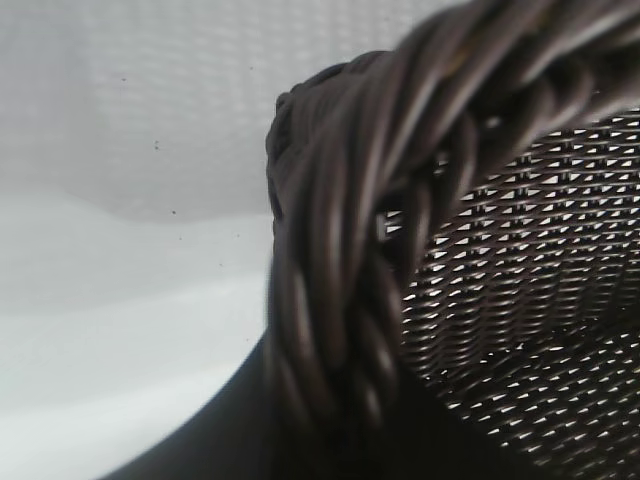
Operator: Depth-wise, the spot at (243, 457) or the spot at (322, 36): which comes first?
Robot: spot at (243, 457)
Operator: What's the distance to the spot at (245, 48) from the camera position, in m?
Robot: 0.227
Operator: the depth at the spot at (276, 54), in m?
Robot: 0.233
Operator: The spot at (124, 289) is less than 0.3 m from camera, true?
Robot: yep
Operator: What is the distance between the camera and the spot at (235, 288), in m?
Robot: 0.264
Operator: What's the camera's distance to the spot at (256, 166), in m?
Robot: 0.247
